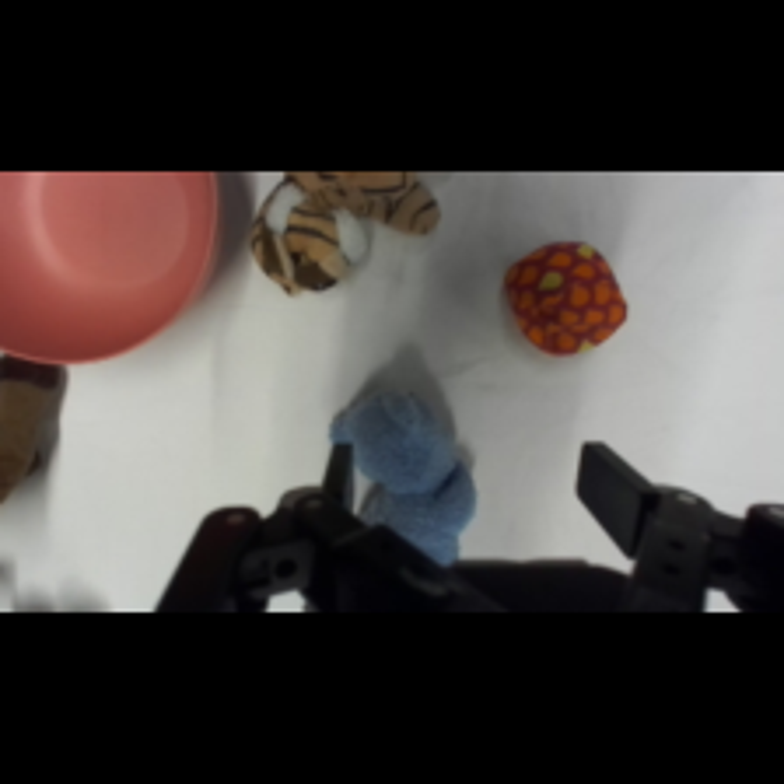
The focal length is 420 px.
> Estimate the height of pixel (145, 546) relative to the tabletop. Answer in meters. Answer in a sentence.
It's 0.000 m up.
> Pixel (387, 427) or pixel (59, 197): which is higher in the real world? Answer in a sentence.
It's pixel (387, 427).
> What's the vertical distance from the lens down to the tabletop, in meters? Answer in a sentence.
It's 0.292 m up.
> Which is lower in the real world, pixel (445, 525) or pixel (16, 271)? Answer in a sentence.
It's pixel (16, 271).
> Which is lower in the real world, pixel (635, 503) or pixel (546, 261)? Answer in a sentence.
It's pixel (546, 261).
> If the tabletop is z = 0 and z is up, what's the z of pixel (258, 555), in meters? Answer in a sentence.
Its height is 0.208 m.
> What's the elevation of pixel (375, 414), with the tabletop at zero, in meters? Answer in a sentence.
Its height is 0.044 m.
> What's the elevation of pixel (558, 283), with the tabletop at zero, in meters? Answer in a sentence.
It's 0.046 m up.
